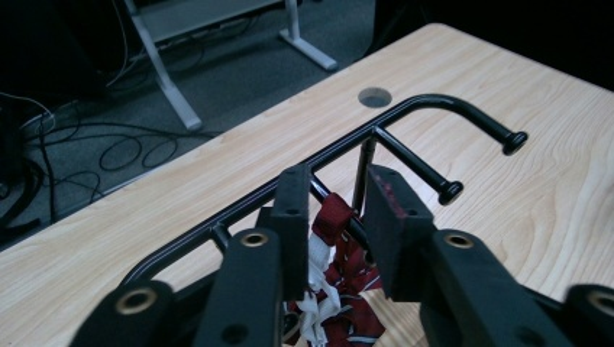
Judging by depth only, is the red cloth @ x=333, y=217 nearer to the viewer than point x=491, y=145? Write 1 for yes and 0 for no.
1
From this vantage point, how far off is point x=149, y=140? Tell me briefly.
It's 135.4 centimetres away.
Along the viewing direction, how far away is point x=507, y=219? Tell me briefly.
It's roughly 32.8 centimetres from the lens.
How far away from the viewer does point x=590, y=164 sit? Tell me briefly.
Close to 36.7 centimetres.
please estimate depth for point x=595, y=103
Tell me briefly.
I'd estimate 42.9 centimetres.
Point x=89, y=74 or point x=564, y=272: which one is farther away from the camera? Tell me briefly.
Point x=89, y=74 is further away.
